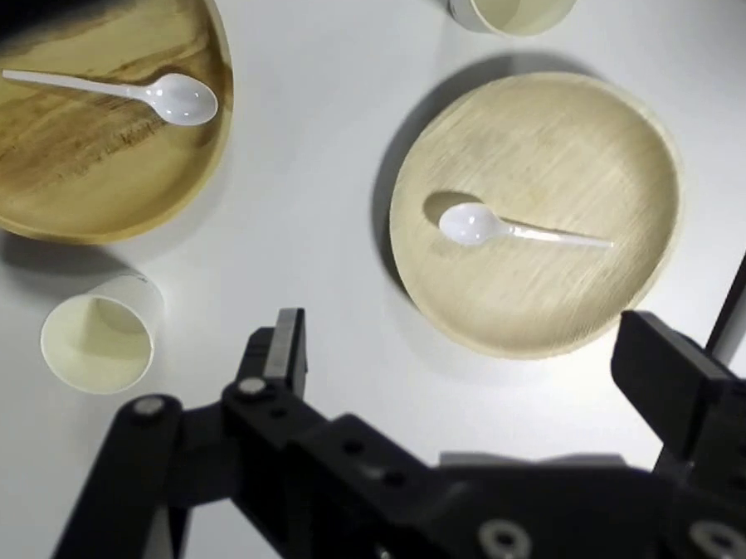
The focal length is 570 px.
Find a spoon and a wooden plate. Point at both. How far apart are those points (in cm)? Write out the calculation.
Spoon: pixel (182, 99), depth: about 43.3 cm
Wooden plate: pixel (547, 145), depth: about 47.1 cm
Gap in the image plane: about 29.3 cm
Depth gap = 47.1 - 43.3 = 3.8 cm
Total distance = sqrt(gap in the image plane^2 + depth gap^2) = sqrt(29.3^2 + 3.8^2) = 29.5 cm
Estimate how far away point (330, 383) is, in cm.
52.8
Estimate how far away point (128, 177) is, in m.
0.455
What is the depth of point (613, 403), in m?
0.557
